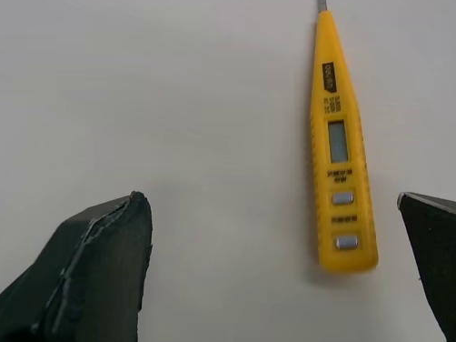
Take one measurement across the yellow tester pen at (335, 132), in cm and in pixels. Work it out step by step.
True size: about 1.6 cm
Edges: (311, 134), (360, 130)
Size in the image = sqrt((360 - 311)^2 + (134 - 130)^2) = 49 px
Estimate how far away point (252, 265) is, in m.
0.113
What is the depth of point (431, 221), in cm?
8.3
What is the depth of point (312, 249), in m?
0.114
